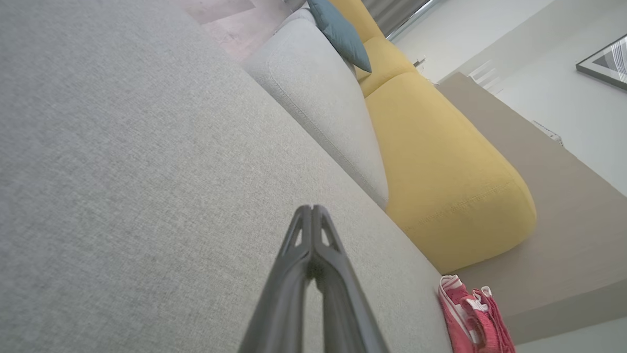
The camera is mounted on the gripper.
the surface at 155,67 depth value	9 inches
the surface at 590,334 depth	25 inches
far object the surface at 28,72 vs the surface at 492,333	The surface at 492,333
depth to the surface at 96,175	6 inches
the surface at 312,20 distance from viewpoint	61 inches
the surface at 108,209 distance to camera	6 inches
